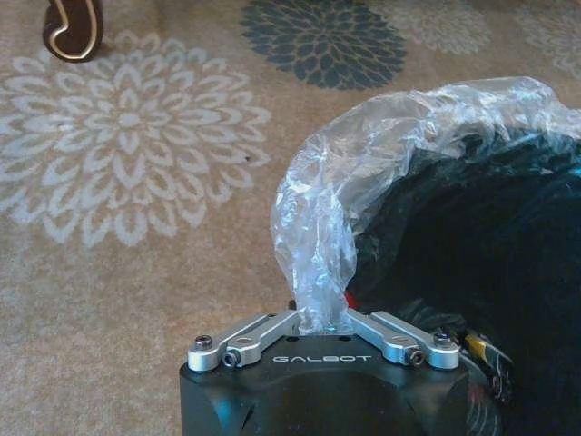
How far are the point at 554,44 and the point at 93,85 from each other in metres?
1.155

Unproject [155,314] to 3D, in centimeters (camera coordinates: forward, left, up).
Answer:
(42.9, 16.5, -11.1)

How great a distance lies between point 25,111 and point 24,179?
130 millimetres

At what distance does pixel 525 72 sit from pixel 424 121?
93.0 centimetres

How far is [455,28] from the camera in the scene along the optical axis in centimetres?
91.7

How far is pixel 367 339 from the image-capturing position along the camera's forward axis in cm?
13.9

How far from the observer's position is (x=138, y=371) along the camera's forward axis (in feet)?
1.297

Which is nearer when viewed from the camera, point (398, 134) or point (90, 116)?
point (398, 134)

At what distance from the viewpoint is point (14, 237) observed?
441 millimetres

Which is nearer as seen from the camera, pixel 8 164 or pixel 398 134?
pixel 398 134

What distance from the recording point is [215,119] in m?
0.603

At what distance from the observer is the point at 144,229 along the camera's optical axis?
0.481 meters

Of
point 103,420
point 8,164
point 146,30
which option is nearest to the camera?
point 103,420

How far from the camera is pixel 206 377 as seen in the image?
0.118 m

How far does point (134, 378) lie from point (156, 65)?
1.715ft

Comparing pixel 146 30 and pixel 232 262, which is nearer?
pixel 232 262

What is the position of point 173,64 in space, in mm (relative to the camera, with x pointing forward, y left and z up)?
(651, 217, 291)

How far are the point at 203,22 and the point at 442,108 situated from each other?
0.704m

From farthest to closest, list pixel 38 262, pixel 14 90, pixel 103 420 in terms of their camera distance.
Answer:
pixel 14 90 → pixel 38 262 → pixel 103 420

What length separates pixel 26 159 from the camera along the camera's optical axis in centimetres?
49.8

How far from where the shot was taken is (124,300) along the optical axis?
1.413ft

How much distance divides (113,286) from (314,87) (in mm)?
502

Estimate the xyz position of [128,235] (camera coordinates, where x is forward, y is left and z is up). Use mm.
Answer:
(472, 217, -17)
